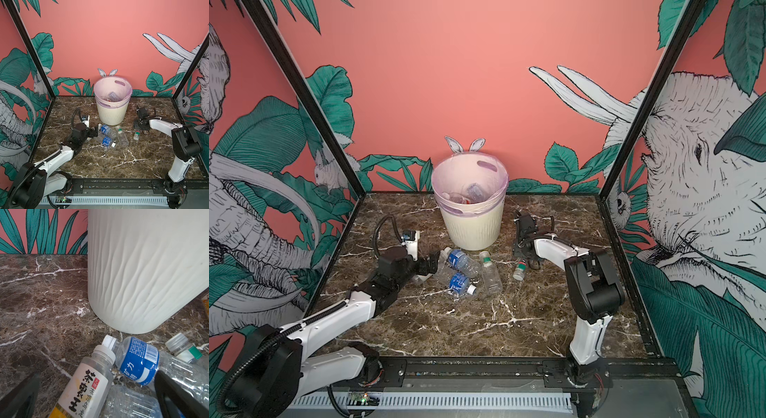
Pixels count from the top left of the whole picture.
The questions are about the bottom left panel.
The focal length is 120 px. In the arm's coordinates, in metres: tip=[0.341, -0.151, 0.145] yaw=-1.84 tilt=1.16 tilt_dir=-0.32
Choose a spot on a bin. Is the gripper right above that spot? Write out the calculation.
Bin: at (149, 263)
Going straight down, the gripper lands at: (87, 391)
Error right in the picture ≈ 0.056 m
Error up in the picture ≈ 0.102 m
Picture right, in the arm's axes = (cos(yaw), sin(yaw)) = (cos(-1.84), sin(-1.84)) = (-0.266, -0.964)
Picture up, in the arm's axes = (-sin(yaw), cos(yaw)) = (0.964, -0.266)
Move = error right · picture right + error up · picture up = 0.056 · (-0.266, -0.964) + 0.102 · (0.964, -0.266) = (0.083, -0.081) m
Goal = tip + move = (0.341, -0.151) + (0.083, -0.081) = (0.424, -0.232) m
Length of the move = √(0.083² + (-0.081)²) = 0.116 m
Lined up (within 0.02 m)? 0.116 ≥ 0.02, so no
